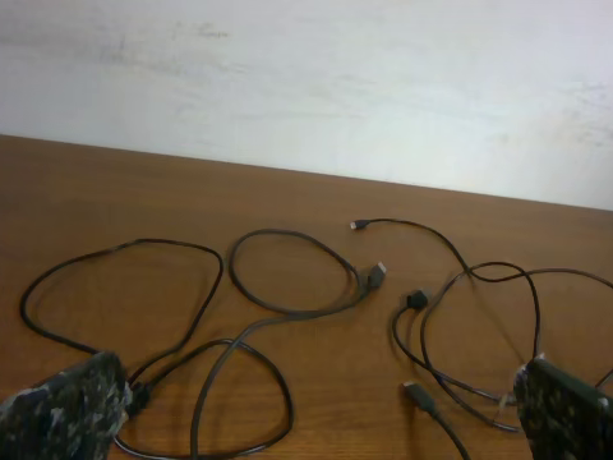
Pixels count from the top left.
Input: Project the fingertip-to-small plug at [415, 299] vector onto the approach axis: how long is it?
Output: Close to 0.262 m.
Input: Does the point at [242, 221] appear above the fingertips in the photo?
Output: Yes.
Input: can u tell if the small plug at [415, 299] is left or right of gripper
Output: Should be right.
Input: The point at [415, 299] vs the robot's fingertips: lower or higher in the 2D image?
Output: The point at [415, 299] is higher in the 2D image.
